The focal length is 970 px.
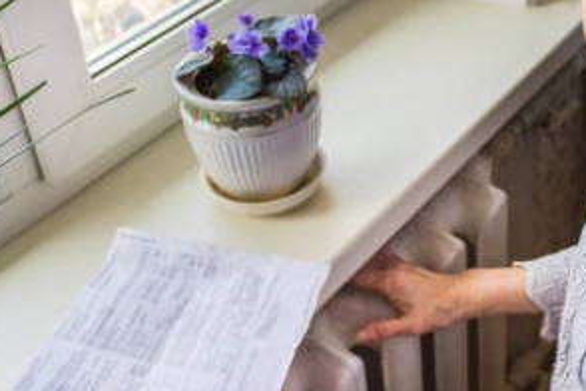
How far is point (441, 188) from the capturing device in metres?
1.21

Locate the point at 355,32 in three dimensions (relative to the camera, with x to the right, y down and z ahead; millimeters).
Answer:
(91, -236, 1391)

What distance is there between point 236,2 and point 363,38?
225 millimetres

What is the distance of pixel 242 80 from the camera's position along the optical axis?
3.13 feet

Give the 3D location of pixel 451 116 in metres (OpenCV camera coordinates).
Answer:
(0.19, -0.10, 1.17)

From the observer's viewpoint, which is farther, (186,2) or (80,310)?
(186,2)

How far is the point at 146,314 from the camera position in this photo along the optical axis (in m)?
0.97

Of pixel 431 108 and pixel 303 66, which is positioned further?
pixel 431 108

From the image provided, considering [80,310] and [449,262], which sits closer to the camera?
[80,310]

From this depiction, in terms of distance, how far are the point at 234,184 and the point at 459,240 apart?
1.05 feet

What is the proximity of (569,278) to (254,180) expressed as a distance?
1.31 feet

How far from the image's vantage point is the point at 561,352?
3.55 feet

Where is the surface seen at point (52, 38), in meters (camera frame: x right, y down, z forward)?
(-0.24, -0.16, 1.01)

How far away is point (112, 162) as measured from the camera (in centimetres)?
117

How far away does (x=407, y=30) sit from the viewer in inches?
54.2

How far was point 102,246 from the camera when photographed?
1.06 metres

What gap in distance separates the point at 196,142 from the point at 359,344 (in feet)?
1.07

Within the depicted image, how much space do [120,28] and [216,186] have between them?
0.78 feet

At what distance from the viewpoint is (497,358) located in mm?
1409

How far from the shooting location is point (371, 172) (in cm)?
111

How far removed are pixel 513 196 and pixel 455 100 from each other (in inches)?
14.2
